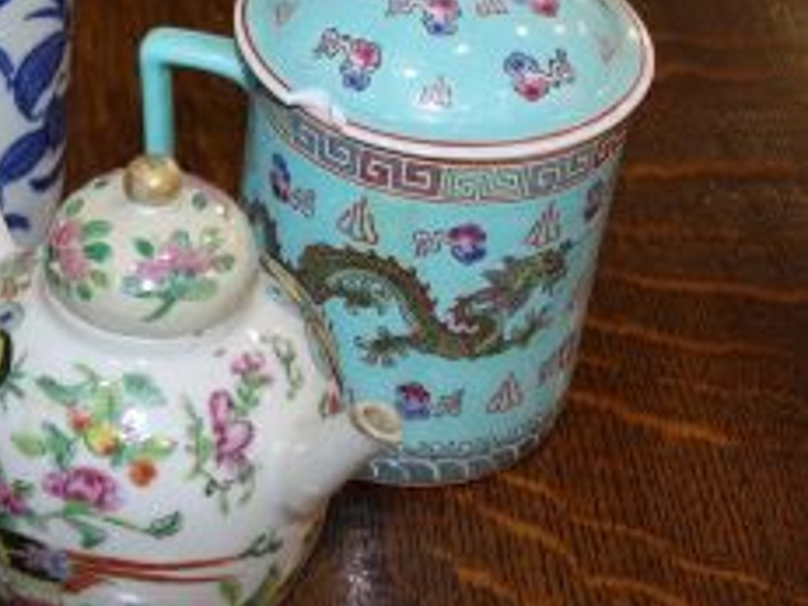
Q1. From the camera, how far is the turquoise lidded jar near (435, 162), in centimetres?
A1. I'd say 75 centimetres.

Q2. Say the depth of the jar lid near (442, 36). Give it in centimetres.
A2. It's about 75 centimetres away.

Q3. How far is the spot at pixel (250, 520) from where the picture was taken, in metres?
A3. Looks like 0.72 metres.

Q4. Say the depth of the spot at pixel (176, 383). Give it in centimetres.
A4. 71 centimetres or so.

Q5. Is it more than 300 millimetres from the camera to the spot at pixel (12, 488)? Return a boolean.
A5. true

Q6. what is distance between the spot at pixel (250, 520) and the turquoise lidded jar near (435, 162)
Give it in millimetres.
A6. I'd say 96 millimetres.

